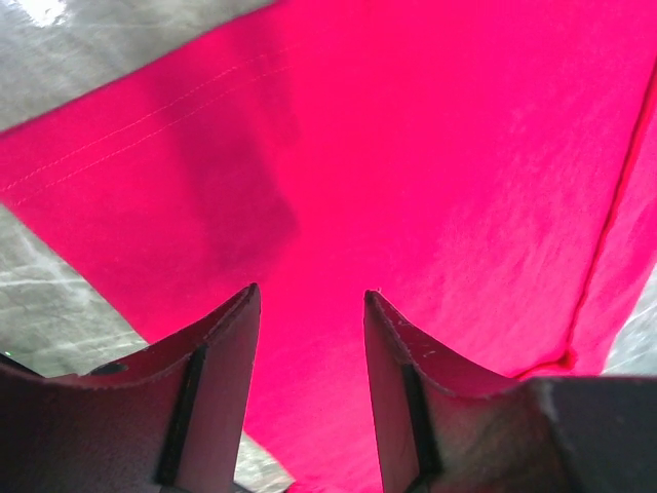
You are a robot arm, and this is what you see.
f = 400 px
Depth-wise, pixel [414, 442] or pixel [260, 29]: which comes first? pixel [414, 442]
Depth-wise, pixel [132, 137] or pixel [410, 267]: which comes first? pixel [132, 137]
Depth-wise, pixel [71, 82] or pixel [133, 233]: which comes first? pixel [71, 82]
